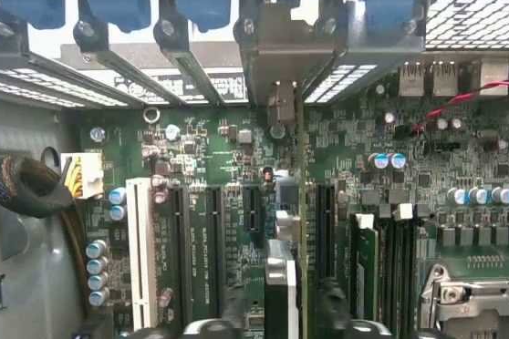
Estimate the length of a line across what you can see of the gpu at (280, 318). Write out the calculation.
Physical size ≈ 1.3 cm
Edge pixels: (264, 318), (298, 318)
Apparent size = 298 − 264 = 34 px
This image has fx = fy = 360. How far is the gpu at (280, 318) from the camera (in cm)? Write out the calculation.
Depth = focal length × physical size ÷ apparent size = 360 × 1.3 ÷ 34 = 13.8 cm
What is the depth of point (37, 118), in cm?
17.3
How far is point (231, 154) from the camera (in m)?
0.201
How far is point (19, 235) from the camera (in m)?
0.156
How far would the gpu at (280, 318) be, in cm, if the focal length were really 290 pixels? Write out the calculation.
Depth = focal length × physical size ÷ apparent size = 290 × 1.3 ÷ 34 = 11.1 cm
